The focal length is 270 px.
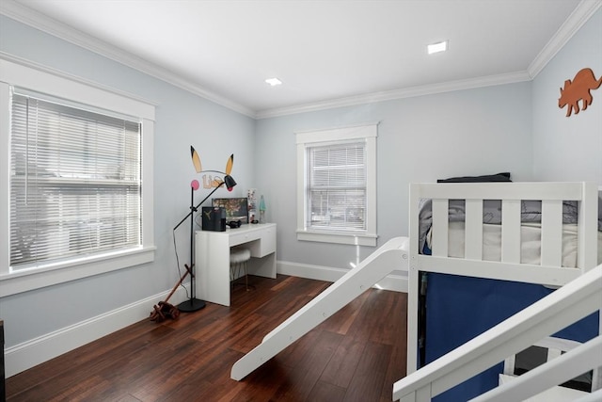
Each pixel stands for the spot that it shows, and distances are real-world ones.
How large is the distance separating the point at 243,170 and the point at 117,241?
6.32 feet

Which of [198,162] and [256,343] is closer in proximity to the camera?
[256,343]

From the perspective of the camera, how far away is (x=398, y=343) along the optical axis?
2189mm

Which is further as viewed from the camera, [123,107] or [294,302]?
[294,302]

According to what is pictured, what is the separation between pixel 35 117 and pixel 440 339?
3017 millimetres

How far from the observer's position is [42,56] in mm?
1940

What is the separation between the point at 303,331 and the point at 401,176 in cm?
235

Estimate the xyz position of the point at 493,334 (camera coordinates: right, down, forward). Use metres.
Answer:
(0.45, 0.31, 0.62)

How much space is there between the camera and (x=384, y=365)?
191 cm

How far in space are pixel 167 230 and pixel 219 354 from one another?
143cm

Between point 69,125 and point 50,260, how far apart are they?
1.06 metres

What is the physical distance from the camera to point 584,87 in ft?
6.21

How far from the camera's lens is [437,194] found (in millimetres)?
1315

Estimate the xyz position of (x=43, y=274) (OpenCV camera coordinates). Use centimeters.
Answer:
(-188, 54, 193)

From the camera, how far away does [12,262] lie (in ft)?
6.00

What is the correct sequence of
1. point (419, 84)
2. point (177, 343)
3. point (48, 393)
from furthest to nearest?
point (419, 84) > point (177, 343) > point (48, 393)

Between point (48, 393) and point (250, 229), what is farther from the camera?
point (250, 229)

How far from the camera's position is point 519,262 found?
121 cm

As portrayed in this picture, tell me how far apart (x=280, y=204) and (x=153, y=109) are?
6.80 ft

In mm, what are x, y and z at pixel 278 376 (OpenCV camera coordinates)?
(-152, 1202, 1821)

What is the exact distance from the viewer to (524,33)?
2141 millimetres

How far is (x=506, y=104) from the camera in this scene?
288 centimetres

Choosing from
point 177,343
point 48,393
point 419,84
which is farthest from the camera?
point 419,84
